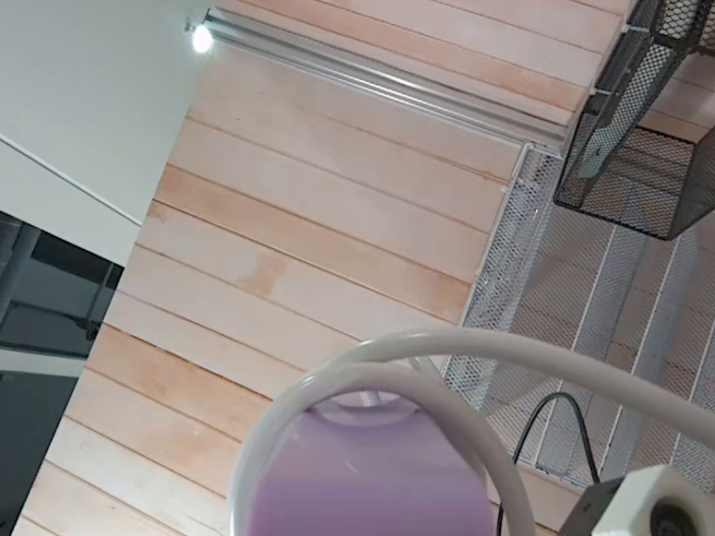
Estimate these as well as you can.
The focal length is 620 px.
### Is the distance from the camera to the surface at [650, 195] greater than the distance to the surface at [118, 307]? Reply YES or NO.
NO

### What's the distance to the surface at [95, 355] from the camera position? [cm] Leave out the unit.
90.1

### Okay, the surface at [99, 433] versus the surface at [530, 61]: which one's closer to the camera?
surface at [530, 61]

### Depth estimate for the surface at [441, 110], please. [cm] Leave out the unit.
84.6

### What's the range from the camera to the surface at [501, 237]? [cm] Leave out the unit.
73.8

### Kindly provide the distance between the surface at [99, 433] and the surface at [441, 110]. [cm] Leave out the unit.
63.7

